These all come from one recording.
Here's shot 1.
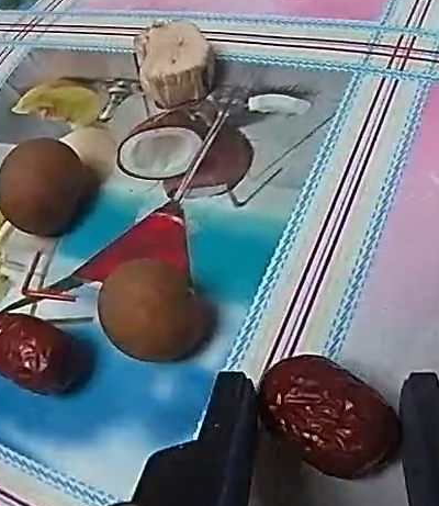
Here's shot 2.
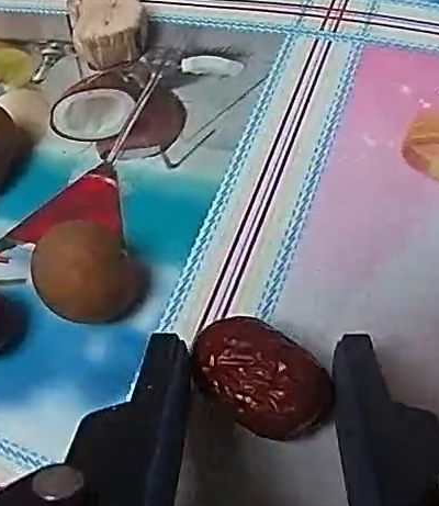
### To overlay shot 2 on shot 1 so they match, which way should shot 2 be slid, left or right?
Right

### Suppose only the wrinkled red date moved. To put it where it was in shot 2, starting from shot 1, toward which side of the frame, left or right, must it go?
Left

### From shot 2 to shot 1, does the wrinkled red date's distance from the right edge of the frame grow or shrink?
Shrink

